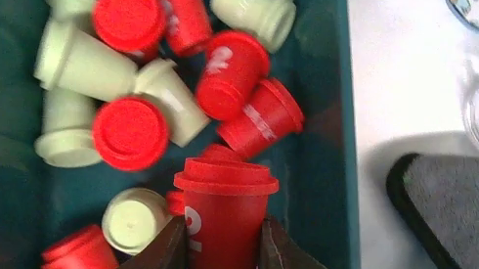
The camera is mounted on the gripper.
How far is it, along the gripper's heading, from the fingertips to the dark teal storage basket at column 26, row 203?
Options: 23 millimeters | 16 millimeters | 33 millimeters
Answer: 33 millimeters
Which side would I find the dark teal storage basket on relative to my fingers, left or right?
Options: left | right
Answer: left
